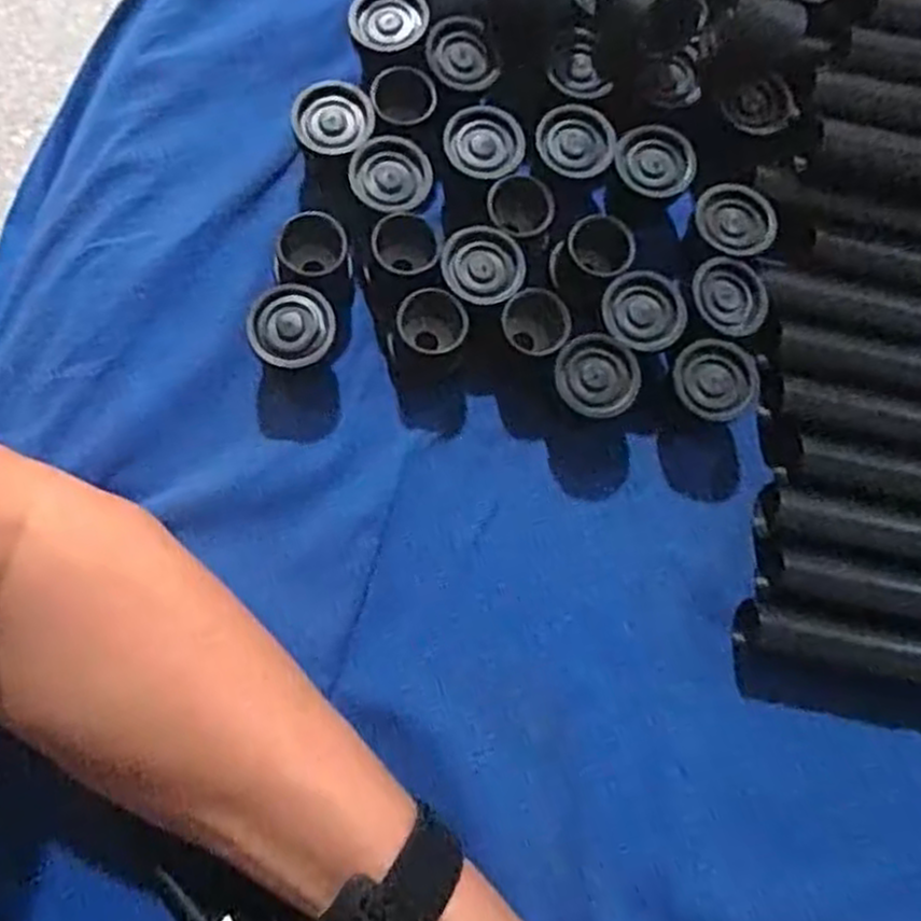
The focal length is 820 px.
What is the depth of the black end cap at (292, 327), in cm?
35.1
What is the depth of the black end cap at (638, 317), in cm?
36.3
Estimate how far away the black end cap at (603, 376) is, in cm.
35.6
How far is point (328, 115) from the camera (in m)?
0.358
